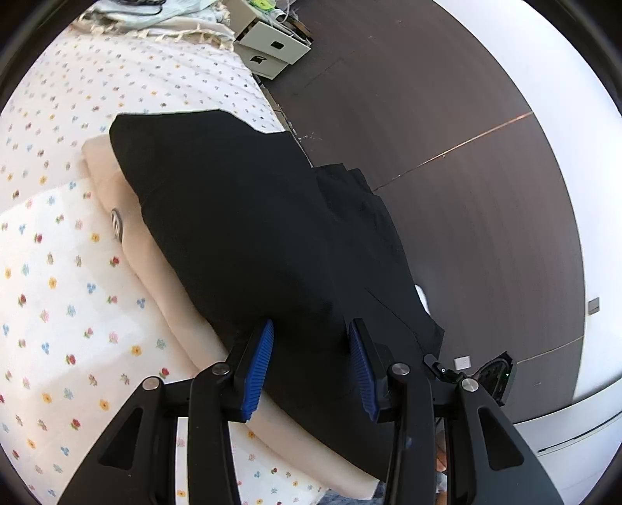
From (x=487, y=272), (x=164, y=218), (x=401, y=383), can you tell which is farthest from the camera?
(x=487, y=272)

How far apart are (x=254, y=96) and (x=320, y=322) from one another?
431 millimetres

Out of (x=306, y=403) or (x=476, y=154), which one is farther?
(x=476, y=154)

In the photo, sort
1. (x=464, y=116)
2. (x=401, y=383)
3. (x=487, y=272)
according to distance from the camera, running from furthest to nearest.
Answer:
(x=487, y=272) > (x=464, y=116) > (x=401, y=383)

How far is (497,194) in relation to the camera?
0.678m

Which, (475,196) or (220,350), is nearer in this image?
(220,350)

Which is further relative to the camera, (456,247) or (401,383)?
(456,247)

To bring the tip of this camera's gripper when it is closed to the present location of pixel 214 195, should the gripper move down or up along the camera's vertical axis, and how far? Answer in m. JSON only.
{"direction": "up", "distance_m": 0.071}

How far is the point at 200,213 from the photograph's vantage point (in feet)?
0.376

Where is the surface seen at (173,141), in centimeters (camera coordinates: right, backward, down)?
(-8.3, -11.5, -7.4)

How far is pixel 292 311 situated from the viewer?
0.115 m

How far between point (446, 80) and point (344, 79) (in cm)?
46.4

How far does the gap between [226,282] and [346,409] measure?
0.095 metres

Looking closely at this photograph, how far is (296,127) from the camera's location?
106.7 cm

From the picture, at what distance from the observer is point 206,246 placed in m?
0.115

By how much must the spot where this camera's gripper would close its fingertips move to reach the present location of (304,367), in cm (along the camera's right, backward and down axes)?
(-0.2, 1.6, 1.9)

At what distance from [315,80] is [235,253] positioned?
47.31 inches

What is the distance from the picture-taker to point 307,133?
104.5 cm

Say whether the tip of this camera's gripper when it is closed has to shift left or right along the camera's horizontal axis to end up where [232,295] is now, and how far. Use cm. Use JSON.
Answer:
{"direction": "left", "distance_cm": 3.9}

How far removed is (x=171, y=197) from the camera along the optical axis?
0.364ft

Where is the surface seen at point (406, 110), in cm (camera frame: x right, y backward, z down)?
(39.5, -77.4, -61.8)

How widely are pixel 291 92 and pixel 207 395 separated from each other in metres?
1.327

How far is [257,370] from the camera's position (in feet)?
0.274

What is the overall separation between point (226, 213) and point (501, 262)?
103.0 centimetres

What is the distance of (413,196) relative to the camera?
881mm

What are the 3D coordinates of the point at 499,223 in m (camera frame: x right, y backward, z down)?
(0.739, -0.705, -0.153)

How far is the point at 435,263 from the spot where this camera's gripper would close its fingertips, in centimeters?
94.6
